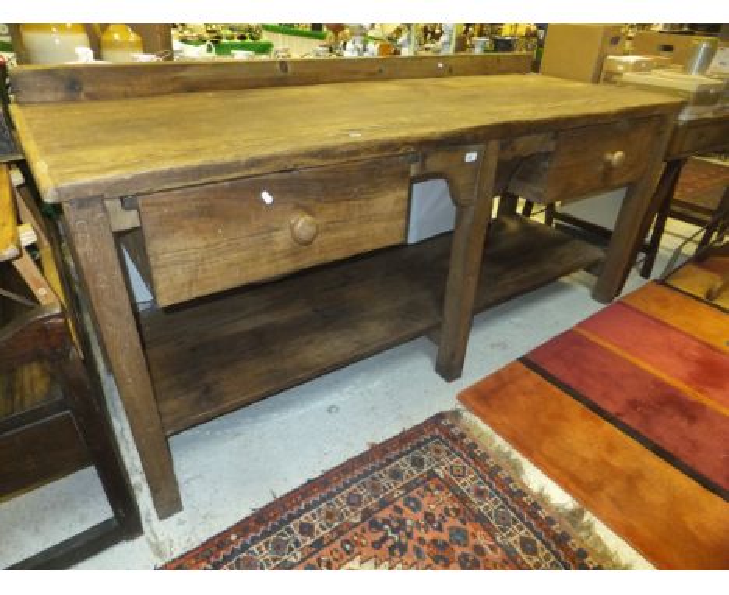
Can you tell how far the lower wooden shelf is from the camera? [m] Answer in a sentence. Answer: The distance from the camera to the lower wooden shelf comes out to 2.09m.
